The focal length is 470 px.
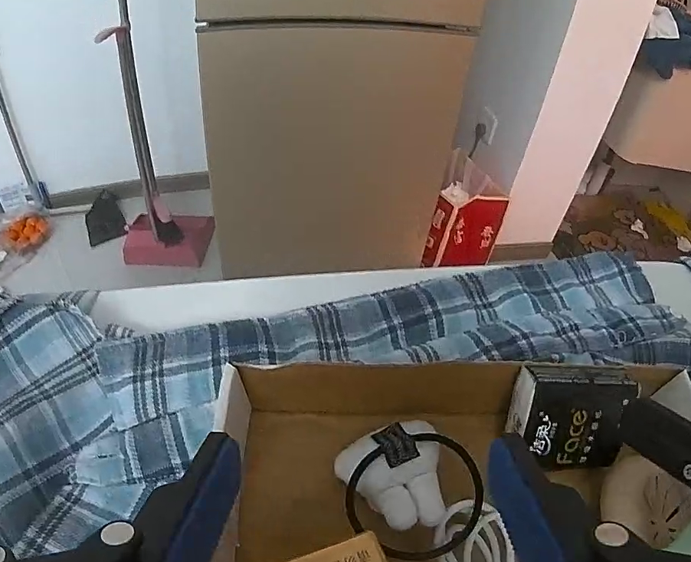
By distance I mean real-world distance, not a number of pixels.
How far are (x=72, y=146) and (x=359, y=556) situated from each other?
5.049 ft

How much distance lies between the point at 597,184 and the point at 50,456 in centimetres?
197.5

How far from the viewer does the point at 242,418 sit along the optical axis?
194 mm

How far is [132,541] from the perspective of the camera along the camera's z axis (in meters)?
0.07

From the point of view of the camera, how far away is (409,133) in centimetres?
93.6

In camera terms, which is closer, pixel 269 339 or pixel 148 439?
pixel 148 439

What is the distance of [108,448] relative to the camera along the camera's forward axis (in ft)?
0.64

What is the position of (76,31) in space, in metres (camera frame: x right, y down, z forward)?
(-0.747, -0.706, 1.019)

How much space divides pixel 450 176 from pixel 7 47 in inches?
53.77

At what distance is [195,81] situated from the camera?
4.064 feet

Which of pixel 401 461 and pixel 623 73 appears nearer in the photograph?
pixel 401 461

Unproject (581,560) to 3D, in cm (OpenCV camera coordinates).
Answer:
(4.1, 4.8, 6.4)

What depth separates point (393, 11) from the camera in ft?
2.41

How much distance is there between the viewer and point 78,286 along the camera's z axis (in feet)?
3.94

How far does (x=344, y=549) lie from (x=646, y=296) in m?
0.30

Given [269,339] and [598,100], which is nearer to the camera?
[269,339]

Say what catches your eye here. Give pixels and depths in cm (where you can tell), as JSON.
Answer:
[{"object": "cardboard box", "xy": [365, 390], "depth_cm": 20.4}, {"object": "white plush hair tie", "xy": [404, 478]}]

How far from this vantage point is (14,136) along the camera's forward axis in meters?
1.18
